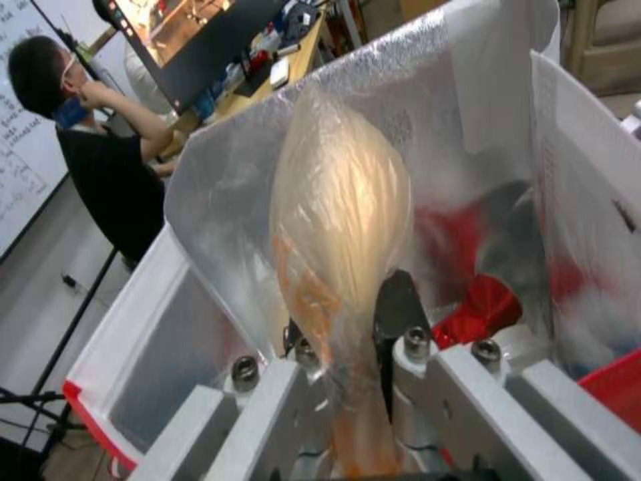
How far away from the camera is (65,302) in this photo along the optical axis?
86.77 inches

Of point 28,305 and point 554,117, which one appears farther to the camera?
point 28,305

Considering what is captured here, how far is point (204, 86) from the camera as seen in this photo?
1.141 metres

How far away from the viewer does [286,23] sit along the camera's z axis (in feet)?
4.179

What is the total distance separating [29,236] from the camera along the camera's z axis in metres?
2.048

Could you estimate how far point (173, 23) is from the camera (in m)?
1.058

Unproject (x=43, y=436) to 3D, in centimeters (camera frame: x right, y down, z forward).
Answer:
(-167.8, 88.2, 195.4)

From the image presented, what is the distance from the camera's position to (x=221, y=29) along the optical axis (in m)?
1.150

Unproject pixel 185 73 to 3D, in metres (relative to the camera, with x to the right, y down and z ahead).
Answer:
(-0.454, -0.430, 1.096)

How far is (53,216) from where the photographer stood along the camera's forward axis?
2181 mm

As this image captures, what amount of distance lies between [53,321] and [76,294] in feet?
0.632

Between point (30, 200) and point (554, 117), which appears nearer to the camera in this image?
point (554, 117)

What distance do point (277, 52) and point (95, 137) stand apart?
77.8 centimetres

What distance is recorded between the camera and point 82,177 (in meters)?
1.324

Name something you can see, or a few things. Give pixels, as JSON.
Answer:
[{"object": "knotted clear bag", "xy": [340, 201]}]

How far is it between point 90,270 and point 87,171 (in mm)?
1354

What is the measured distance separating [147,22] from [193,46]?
145mm
